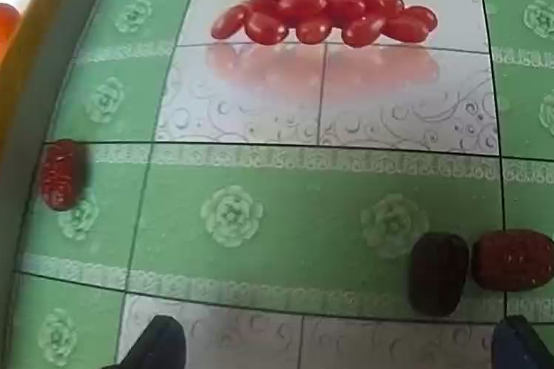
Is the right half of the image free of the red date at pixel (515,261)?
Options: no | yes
no
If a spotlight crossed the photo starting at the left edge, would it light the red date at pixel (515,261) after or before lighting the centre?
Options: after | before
after
